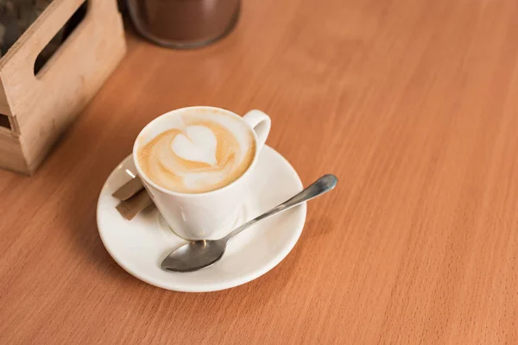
the white saucer seen at column 242, row 249 or pixel column 395, row 104 in front:
the white saucer seen at column 242, row 249
camera-to-metal spoon seen at column 217, row 247 distance:
61.9 centimeters
camera-to-coffee cup rim seen at column 204, row 192 distance:
57.8 centimeters
the white coffee cup seen at column 209, row 203 camera distance:
58.4 centimeters
